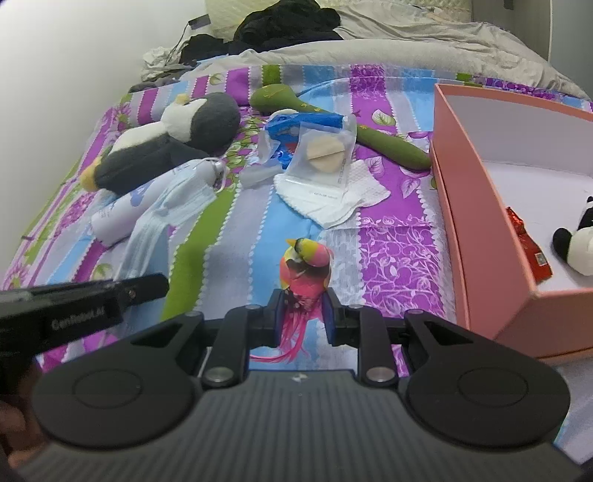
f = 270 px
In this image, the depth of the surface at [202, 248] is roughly 32.1 centimeters.
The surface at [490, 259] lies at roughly 14.3 centimeters from the camera.
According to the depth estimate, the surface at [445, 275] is 22.8 centimeters from the camera.
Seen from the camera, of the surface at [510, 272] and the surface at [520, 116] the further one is the surface at [520, 116].
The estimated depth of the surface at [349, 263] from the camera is 26.6 centimeters.
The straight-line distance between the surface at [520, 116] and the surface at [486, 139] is 6.8 centimeters.
